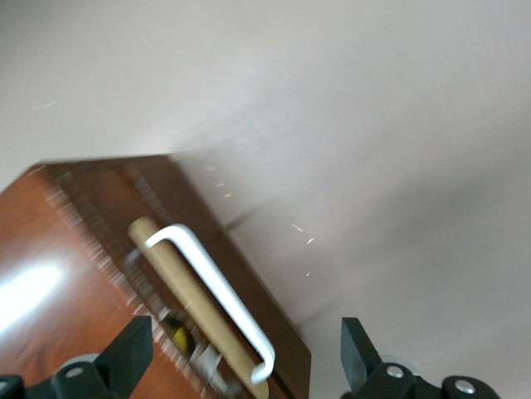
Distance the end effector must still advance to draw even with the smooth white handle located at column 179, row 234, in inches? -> 4.6 inches along the approach axis.
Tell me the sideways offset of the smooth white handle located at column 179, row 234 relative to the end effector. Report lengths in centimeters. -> Estimate: 6.7 centimeters left.
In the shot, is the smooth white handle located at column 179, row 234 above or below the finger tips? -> In the shot, the smooth white handle located at column 179, row 234 is above the finger tips.
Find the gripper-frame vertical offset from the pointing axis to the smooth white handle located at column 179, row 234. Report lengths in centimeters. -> The gripper should go 2.4 centimeters up.
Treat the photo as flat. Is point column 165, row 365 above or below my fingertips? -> Point column 165, row 365 appears below the fingertips in the photo.
